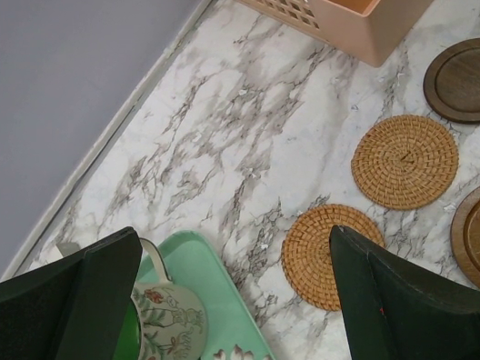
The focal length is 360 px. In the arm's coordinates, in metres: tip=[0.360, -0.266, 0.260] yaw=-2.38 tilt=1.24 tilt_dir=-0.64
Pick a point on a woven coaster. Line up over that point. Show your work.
Woven coaster: pixel (405, 163)
Where the gripper would land: (349, 276)
Error right in the picture ≈ 0.067 m
Error up in the picture ≈ 0.105 m
Picture right, in the arm's axes = (cos(yaw), sin(yaw)) = (cos(-2.38), sin(-2.38)) = (-0.724, -0.690)
Picture up, in the arm's axes = (-sin(yaw), cos(yaw)) = (0.690, -0.724)
Move = error right * picture right + error up * picture up = 0.067 * (-0.724, -0.690) + 0.105 * (0.690, -0.724) = (0.024, -0.122) m
Target = tip + move = (0.360, -0.266) + (0.024, -0.122) = (0.384, -0.388) m
Distance to move = sqrt(0.024^2 + (-0.122)^2) = 0.124 m
Lined up before moving (within 0.02 m)? 0.124 >= 0.02, so no
